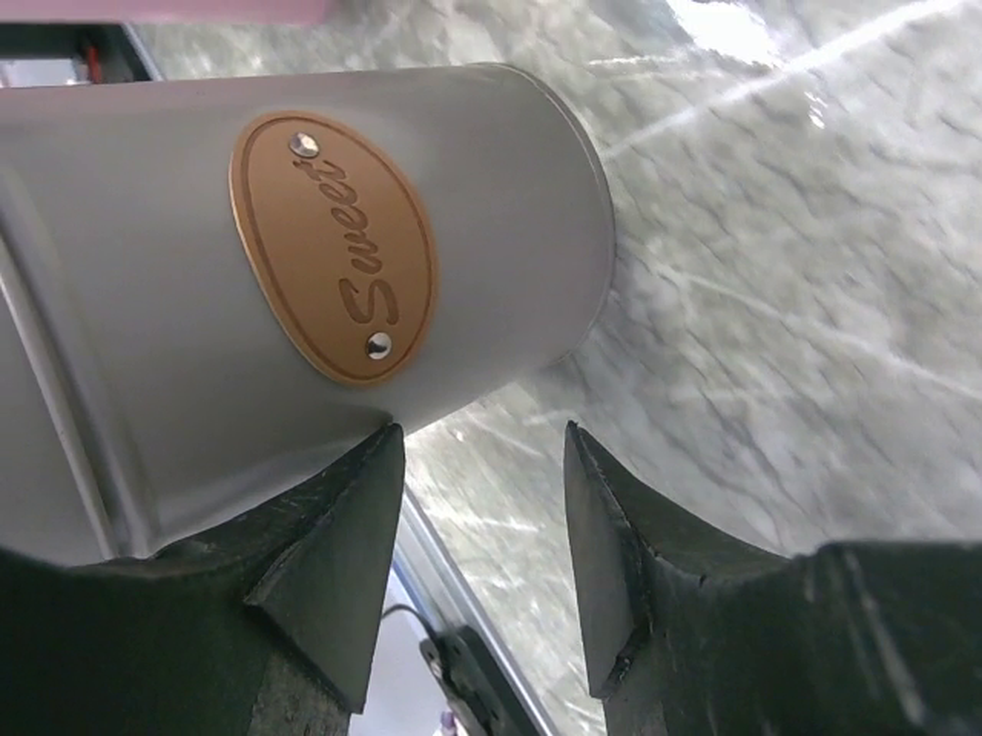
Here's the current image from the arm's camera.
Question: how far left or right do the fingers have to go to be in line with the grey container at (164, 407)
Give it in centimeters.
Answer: left: 5.1 cm

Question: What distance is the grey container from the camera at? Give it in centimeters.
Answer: 10.1 cm

